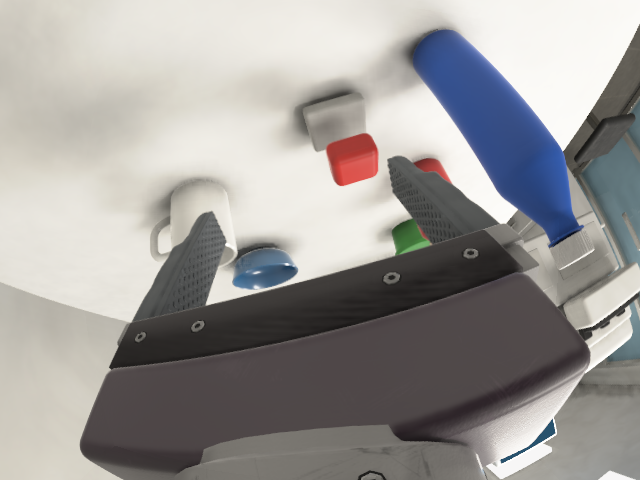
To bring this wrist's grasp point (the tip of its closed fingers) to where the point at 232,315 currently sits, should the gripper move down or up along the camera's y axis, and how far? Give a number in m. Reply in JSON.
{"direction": "down", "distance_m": 0.043}

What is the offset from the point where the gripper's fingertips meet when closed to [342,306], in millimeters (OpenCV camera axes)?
(15, 39, -118)

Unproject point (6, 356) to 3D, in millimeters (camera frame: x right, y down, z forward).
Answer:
(-808, 300, 440)

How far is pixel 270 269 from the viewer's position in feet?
1.976

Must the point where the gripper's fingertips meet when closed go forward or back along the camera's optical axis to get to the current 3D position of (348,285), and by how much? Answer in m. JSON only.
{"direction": "back", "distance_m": 0.112}

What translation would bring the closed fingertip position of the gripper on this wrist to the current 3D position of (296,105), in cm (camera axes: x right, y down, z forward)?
(-1.3, -10.9, 9.6)

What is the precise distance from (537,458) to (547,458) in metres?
0.127

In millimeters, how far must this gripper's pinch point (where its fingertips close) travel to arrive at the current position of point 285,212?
280

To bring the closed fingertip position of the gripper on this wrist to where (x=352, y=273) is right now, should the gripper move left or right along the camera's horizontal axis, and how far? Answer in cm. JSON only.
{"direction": "right", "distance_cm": 1.9}

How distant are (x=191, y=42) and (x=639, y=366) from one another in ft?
16.336

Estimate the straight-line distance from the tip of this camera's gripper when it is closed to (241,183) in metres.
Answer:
0.208

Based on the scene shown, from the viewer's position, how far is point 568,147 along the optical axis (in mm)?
2310

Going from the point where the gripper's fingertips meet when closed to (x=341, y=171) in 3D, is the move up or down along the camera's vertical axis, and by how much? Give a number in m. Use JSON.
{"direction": "up", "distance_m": 0.037}

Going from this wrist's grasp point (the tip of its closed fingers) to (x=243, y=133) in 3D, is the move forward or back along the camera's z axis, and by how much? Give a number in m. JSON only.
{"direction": "forward", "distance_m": 0.110}

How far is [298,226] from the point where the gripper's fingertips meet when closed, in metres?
0.330

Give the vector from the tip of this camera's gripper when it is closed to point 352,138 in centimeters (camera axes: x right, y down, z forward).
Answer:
(3.9, -6.6, 7.4)

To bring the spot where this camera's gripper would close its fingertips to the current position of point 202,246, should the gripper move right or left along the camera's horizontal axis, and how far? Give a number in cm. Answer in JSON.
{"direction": "left", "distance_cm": 5.2}

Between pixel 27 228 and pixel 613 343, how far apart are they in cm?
203.5

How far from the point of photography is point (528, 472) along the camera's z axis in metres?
2.018

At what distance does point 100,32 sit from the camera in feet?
0.476
